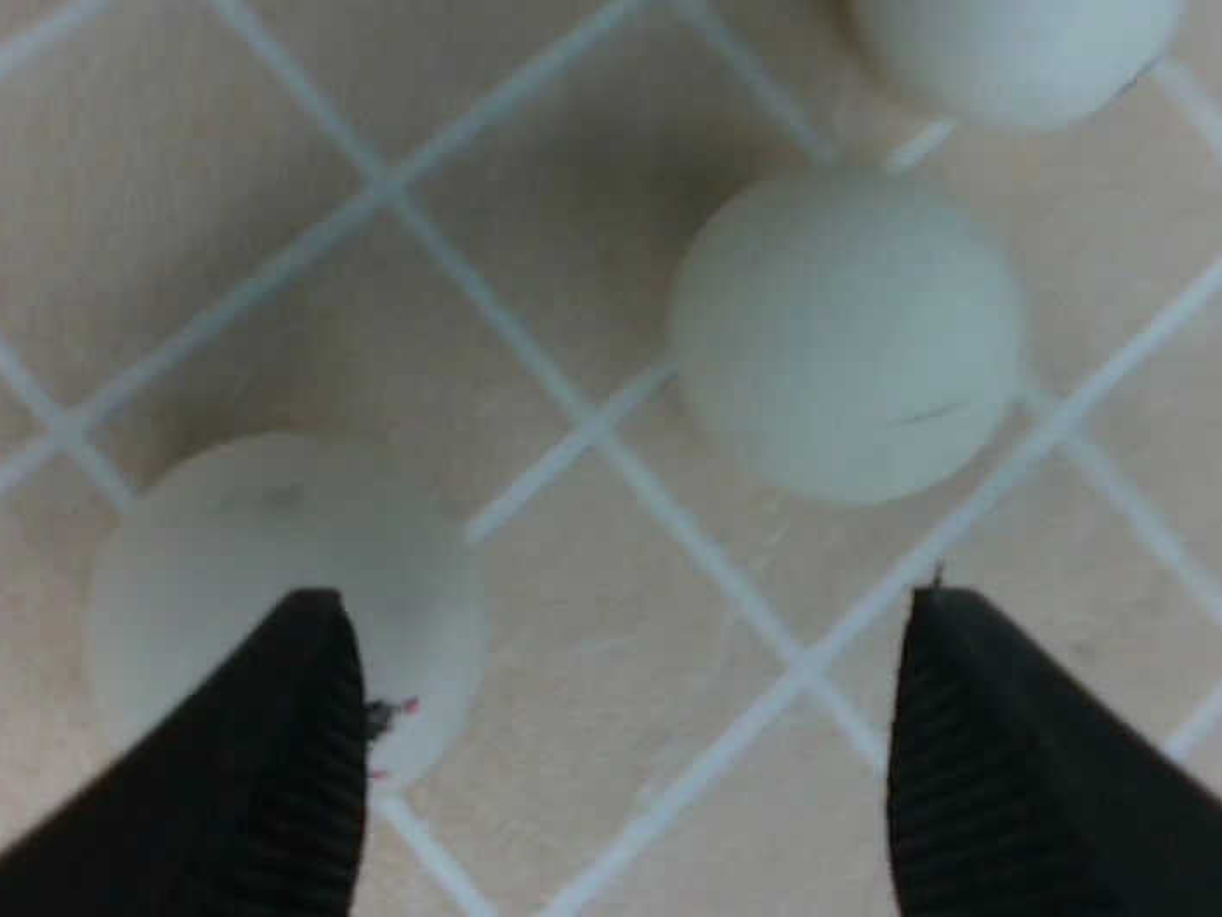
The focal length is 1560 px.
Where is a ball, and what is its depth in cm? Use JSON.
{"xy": [846, 320], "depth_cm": 16.0}
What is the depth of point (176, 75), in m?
0.186
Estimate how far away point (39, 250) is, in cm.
17.8
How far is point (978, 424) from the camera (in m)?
0.162
